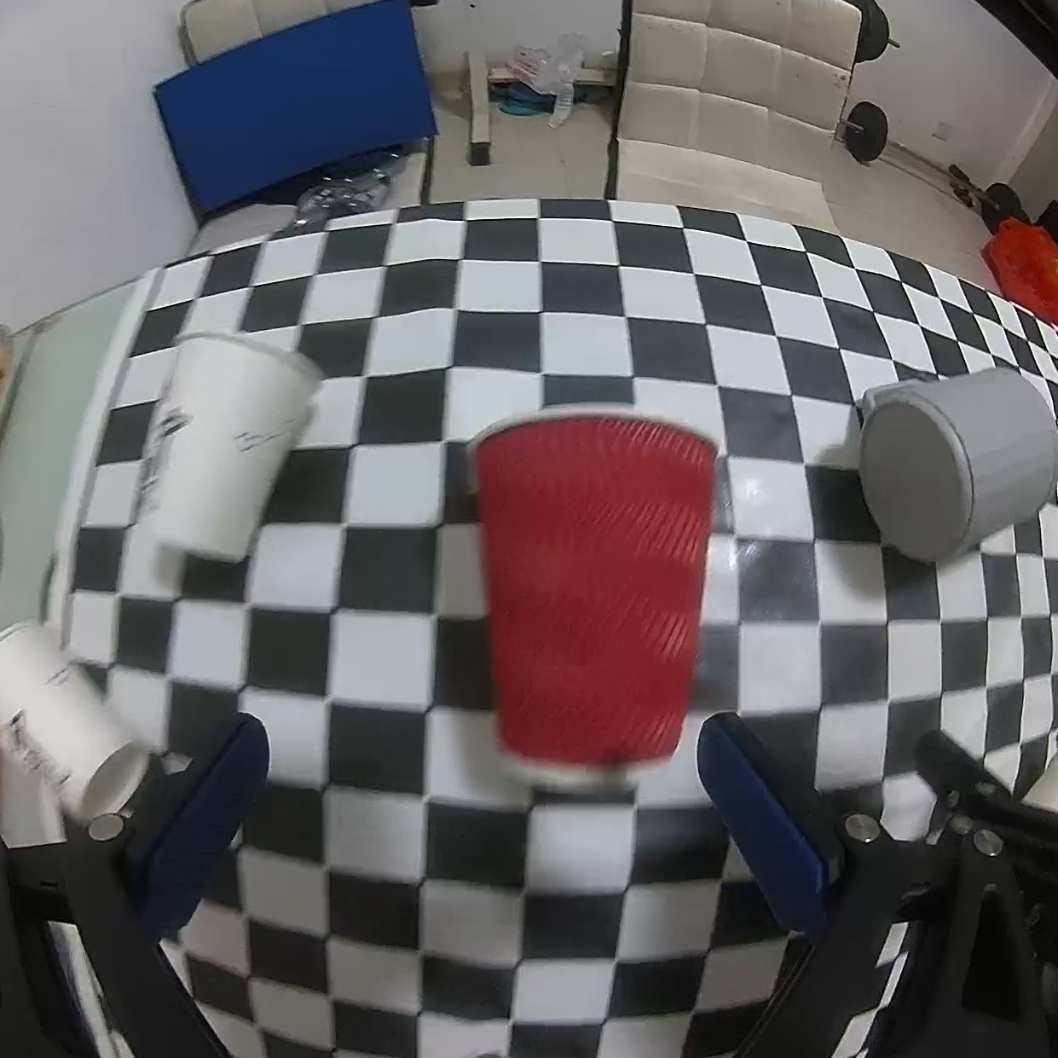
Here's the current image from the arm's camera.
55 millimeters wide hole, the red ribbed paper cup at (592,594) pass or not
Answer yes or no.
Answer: no
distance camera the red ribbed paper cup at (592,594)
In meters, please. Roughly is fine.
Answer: 0.15 meters
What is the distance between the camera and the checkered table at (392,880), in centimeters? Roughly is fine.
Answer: 20 centimeters
